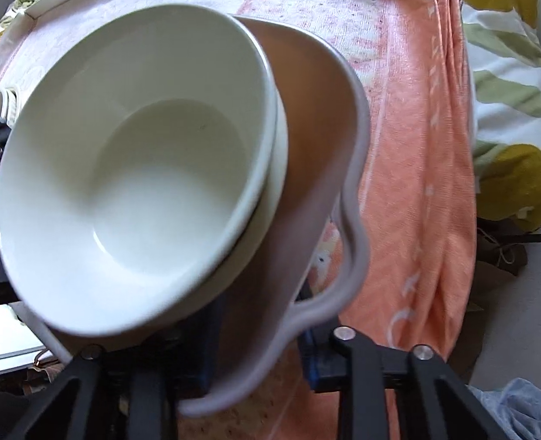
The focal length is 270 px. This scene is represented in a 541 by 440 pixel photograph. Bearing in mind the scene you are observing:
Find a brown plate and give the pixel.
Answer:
(319, 161)

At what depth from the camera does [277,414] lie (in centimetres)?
11.6

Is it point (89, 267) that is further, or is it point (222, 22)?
point (89, 267)

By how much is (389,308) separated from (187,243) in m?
0.10

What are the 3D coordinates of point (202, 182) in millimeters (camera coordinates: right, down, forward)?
(-26, -15, 101)

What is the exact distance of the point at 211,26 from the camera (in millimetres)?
68

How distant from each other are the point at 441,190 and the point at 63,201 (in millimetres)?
158

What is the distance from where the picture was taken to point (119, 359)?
6.8 centimetres

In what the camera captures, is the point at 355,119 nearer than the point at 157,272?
Yes

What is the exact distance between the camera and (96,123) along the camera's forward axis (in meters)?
0.10

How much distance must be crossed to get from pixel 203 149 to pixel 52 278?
0.08 metres

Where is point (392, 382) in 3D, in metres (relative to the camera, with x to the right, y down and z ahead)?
(0.039, 0.051, 0.067)

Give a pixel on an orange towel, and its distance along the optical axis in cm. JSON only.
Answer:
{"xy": [420, 178], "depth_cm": 12.1}

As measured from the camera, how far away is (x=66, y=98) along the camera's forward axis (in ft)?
0.27

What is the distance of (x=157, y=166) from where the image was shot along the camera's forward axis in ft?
0.34

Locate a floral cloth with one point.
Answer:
(515,101)

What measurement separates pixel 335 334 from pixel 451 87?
4.39 inches

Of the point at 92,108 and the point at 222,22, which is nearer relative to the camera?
the point at 222,22

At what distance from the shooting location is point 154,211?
0.10m

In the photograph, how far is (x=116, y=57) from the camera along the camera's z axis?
0.08m
